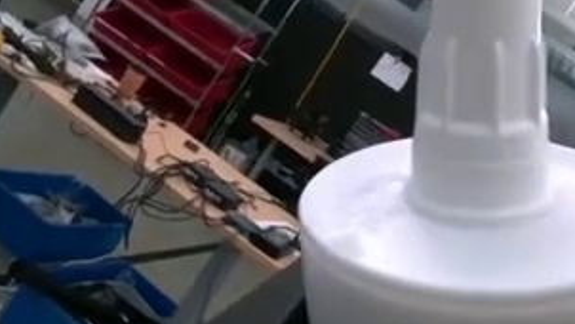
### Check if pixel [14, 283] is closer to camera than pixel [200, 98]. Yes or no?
Yes

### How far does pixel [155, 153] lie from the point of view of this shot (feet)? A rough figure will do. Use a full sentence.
The distance between the lens and pixel [155, 153] is 7 ft.

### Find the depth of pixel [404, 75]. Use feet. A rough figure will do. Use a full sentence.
The distance between the lens and pixel [404, 75] is 15 ft.

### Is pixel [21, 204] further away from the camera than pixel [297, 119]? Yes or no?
No

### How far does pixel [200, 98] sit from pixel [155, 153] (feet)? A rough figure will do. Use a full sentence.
The Euclidean distance from pixel [155, 153] to pixel [200, 98] measures 9 ft.

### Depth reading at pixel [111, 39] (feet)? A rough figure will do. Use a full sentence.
The z-distance from the camera to pixel [111, 39] is 16 ft.

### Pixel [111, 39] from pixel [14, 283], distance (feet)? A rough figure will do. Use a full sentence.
The vector from pixel [111, 39] to pixel [14, 283] has a length of 9 ft.

